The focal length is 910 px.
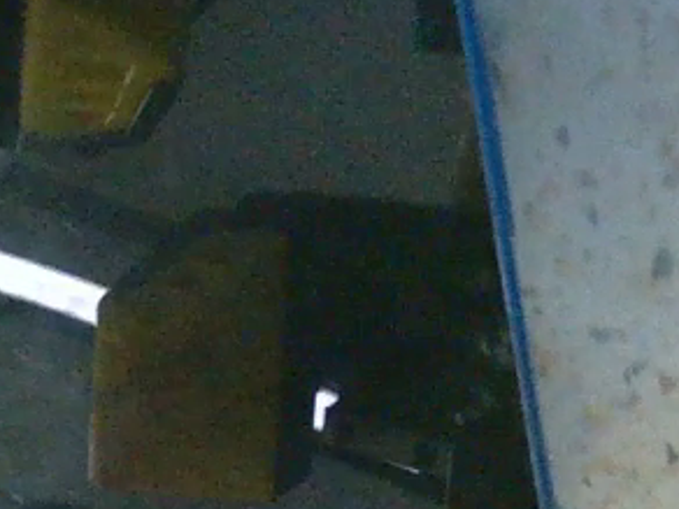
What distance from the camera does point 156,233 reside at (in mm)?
105

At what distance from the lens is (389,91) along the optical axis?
0.10m

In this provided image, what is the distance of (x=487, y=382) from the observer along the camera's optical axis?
10.2 centimetres

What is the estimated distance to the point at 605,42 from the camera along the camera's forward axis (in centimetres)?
9.5

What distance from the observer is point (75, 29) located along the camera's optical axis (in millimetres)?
102

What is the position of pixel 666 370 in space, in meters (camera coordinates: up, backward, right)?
(-0.013, -0.101, 0.034)

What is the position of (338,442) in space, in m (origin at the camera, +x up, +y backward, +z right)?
(-0.022, -0.106, 0.000)

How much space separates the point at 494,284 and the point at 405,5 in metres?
0.03

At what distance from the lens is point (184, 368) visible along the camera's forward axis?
108 mm

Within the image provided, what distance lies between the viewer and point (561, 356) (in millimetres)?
102

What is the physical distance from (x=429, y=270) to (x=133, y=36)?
41 mm

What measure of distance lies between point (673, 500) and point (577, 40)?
5.0 cm

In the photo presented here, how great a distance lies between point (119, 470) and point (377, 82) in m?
0.06

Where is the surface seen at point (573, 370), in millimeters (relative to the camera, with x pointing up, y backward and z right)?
(-13, -102, 25)

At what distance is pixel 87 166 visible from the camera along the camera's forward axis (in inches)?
4.13

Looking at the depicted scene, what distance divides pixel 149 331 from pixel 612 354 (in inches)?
2.05

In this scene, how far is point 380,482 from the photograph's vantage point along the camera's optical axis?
0.349ft
